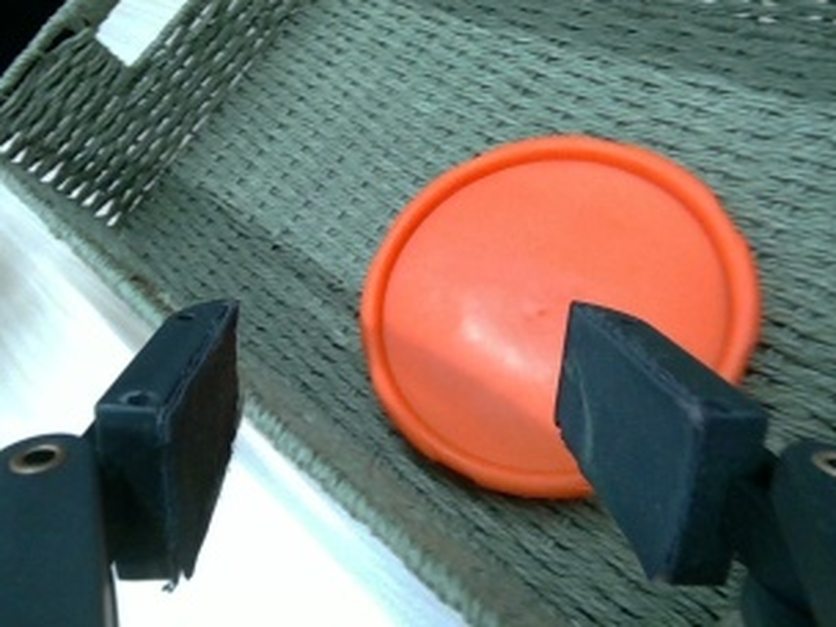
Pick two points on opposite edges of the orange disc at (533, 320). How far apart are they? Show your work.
True size ≈ 14.9 cm
Endpoints: (394, 424), (707, 191)
Apparent size = √((707 - 394)² + (424 - 191)²) = 390 px
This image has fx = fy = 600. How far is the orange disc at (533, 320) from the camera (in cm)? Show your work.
Depth = focal length · true size / apparent size = 600 · 14.9 / 390 = 22.9 cm
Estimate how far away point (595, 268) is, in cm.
23.8
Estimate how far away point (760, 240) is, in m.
0.229
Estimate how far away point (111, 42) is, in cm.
51.8
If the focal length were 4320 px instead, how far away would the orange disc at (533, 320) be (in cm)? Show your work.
Depth = focal length · true size / apparent size = 4320 · 14.9 / 390 = 165.0 cm
